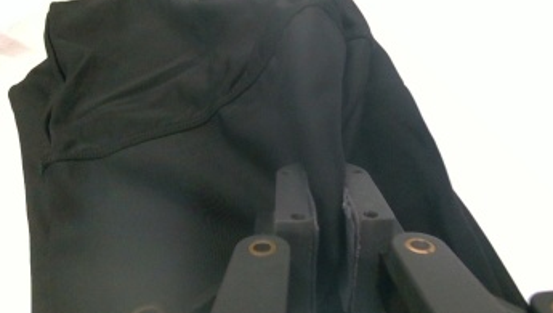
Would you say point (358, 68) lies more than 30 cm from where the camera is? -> no
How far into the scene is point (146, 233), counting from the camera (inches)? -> 6.1
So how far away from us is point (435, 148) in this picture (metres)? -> 0.142
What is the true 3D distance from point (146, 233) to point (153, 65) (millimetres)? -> 102
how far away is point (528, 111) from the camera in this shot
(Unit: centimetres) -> 14.6
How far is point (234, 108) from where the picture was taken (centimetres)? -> 18.0
